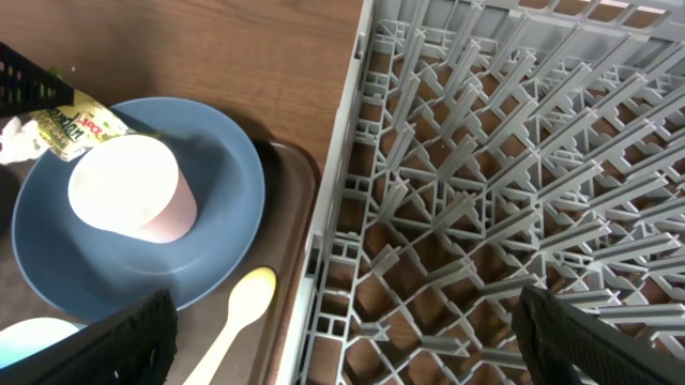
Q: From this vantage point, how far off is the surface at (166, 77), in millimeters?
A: 395mm.
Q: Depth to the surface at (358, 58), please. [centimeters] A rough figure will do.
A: 30cm.
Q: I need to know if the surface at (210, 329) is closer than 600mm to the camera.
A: Yes.
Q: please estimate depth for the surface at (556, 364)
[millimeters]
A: 77mm.
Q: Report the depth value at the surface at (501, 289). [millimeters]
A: 306mm.
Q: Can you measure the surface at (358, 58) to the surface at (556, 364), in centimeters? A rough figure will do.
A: 28cm.
